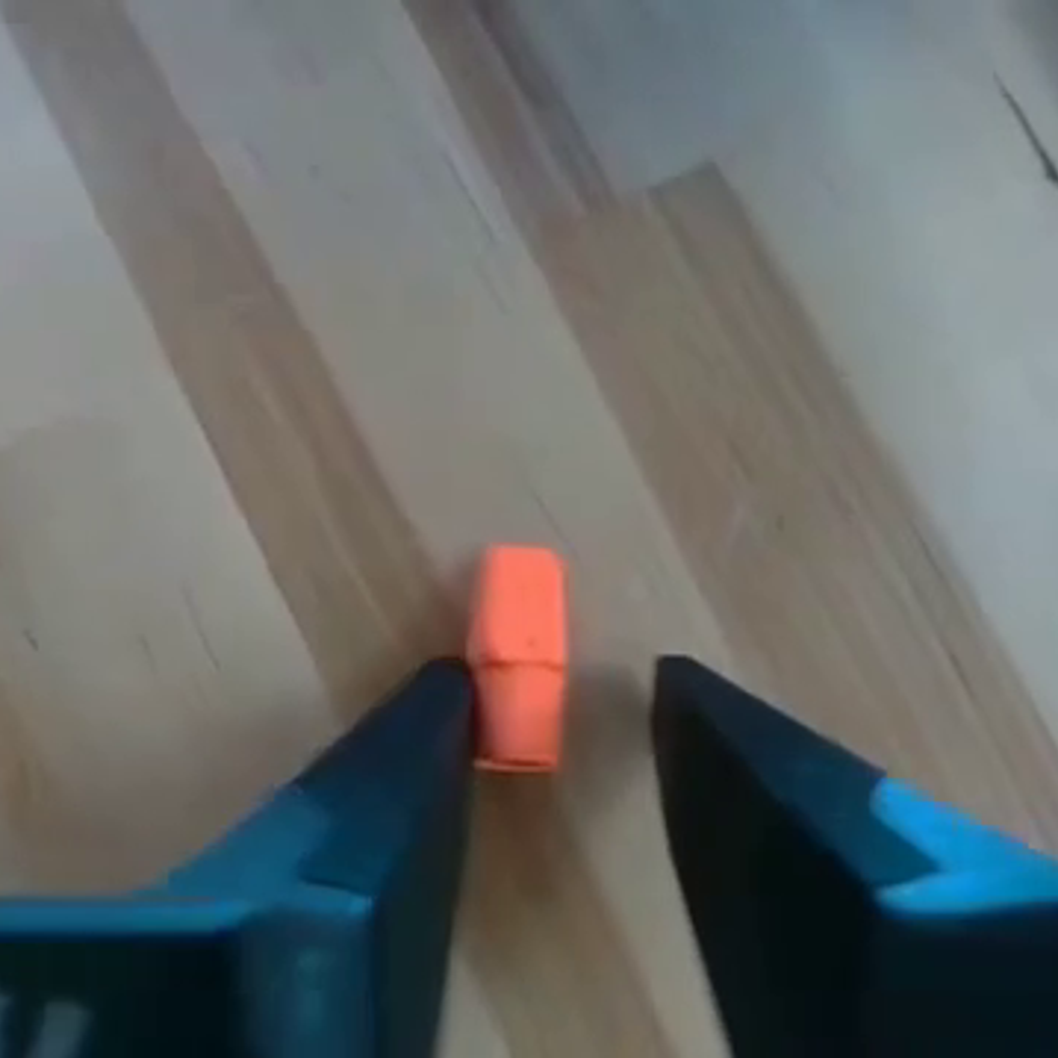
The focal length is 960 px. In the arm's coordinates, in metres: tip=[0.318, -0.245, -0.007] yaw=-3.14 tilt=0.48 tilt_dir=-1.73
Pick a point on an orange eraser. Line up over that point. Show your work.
Orange eraser: at (520, 649)
Going straight down, the gripper lands at: (573, 692)
Error right in the picture: about -0.007 m
Error up in the picture: about 0.005 m
Picture right, in the arm's axes = (cos(yaw), sin(yaw)) = (cos(-3.14), sin(-3.14)) = (-1.000, -0.002)
Picture up, in the arm's axes = (-sin(yaw), cos(yaw)) = (0.002, -1.000)
Move = error right * picture right + error up * picture up = -0.007 * (-1.000, -0.002) + 0.005 * (0.002, -1.000) = (0.007, -0.005) m
Goal = tip + move = (0.318, -0.245) + (0.007, -0.005) = (0.325, -0.250) m
Distance to move = sqrt(0.007^2 + (-0.005)^2) = 0.009 m
Lined up already (within 0.02 m)? 0.009 < 0.02, so yes
